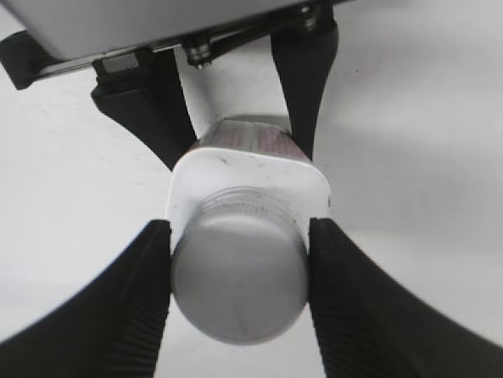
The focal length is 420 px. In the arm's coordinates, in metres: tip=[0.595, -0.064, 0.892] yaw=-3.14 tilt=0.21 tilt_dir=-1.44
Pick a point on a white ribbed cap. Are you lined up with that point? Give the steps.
White ribbed cap: at (237, 266)
Spot straight below the gripper: (241, 251)
Error right in the picture ≈ -0.001 m
Error up in the picture ≈ 0.000 m
Picture right, in the arm's axes = (cos(yaw), sin(yaw)) = (cos(-3.14), sin(-3.14)) = (-1.000, -0.002)
Picture up, in the arm's axes = (-sin(yaw), cos(yaw)) = (0.002, -1.000)
Move = error right × picture right + error up × picture up = -0.001 × (-1.000, -0.002) + 0.000 × (0.002, -1.000) = (0.001, 0.000) m
Goal = tip + move = (0.595, -0.064) + (0.001, 0.000) = (0.596, -0.064) m
Distance to move = √(0.001² + 0.000²) = 0.001 m
Lined up (within 0.02 m)? 0.001 < 0.02, so yes
